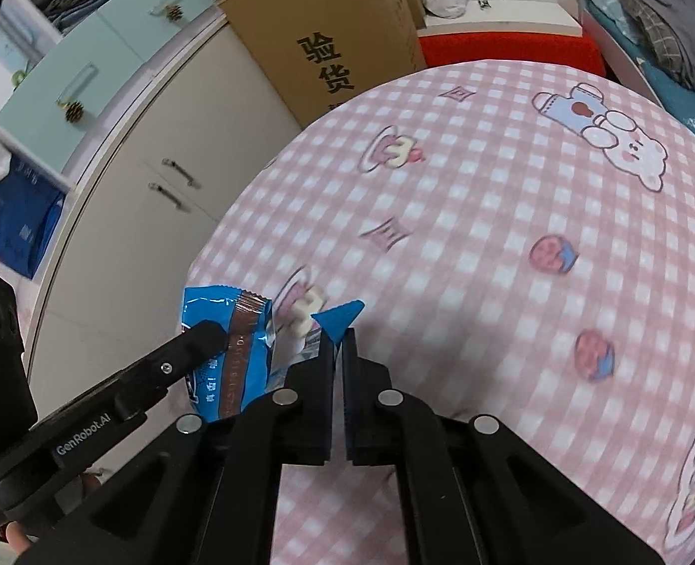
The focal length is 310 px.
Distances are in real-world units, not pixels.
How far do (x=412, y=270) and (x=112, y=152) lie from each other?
64.6 centimetres

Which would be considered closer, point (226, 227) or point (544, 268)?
point (544, 268)

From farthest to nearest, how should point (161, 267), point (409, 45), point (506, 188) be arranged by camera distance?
point (409, 45), point (161, 267), point (506, 188)

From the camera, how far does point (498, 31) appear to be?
2.428ft

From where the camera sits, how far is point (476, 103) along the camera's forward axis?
21.9 cm

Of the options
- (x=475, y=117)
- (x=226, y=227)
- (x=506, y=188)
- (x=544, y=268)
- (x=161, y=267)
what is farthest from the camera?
(x=161, y=267)

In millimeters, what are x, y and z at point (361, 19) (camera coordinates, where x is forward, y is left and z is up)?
(572, -43, 668)

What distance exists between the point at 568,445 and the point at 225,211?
2.848 feet

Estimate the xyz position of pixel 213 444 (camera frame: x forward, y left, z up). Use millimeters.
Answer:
(65, 33, -42)

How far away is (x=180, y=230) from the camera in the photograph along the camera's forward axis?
0.67 m

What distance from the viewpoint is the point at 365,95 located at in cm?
27.4

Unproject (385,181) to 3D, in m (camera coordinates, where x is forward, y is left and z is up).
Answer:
(0.223, -0.029, 0.076)

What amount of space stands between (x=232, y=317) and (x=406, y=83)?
272mm

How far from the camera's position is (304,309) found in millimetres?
208

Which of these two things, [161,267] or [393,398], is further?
[161,267]

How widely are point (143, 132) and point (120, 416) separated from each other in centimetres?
68.4

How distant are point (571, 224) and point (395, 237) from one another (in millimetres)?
121

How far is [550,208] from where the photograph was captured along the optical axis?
0.548ft

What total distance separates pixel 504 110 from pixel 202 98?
753 millimetres

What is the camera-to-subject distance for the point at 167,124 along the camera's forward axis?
56.7 centimetres

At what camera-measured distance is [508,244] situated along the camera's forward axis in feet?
0.56

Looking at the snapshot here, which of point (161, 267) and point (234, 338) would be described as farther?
point (161, 267)

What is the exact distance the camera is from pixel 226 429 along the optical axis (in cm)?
7.0
